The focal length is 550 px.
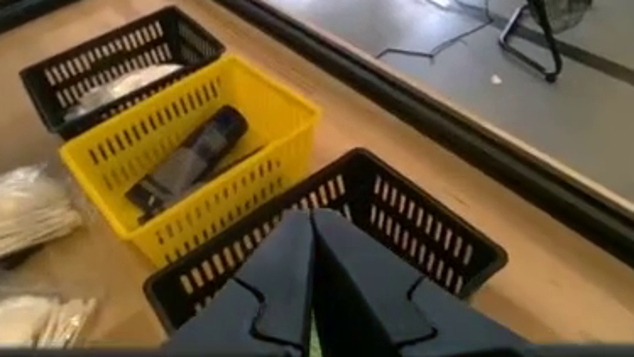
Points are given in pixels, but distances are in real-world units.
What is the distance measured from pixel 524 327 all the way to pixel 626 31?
193.5 cm

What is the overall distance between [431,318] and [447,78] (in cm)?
184.3

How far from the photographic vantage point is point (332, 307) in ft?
0.28

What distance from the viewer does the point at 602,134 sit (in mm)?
1582

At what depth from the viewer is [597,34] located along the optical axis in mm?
1906

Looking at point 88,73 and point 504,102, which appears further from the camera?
point 504,102

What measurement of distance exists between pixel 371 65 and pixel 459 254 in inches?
8.48

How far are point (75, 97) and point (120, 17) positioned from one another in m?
0.17

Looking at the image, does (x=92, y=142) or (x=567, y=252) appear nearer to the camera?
(x=567, y=252)

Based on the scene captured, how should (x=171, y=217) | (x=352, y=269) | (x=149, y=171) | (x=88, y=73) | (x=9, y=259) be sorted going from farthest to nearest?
(x=88, y=73) > (x=149, y=171) > (x=9, y=259) > (x=171, y=217) > (x=352, y=269)

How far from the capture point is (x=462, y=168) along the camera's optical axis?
1.287 ft

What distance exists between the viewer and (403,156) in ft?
1.33

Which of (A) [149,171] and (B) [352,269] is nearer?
(B) [352,269]

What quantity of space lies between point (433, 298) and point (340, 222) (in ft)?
0.10

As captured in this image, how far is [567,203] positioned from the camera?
348 mm

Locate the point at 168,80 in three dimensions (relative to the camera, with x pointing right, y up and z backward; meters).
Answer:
(-0.119, 0.078, -0.423)

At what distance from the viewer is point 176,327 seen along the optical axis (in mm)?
276

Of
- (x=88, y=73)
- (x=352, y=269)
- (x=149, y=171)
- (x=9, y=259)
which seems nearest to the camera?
(x=352, y=269)

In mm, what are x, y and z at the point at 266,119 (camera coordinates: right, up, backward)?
(-39, 45, -414)

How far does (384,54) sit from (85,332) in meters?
1.76

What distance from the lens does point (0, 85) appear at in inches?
21.16

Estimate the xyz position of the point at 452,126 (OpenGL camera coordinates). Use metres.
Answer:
(0.097, 0.039, -0.408)

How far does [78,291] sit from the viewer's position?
348 millimetres
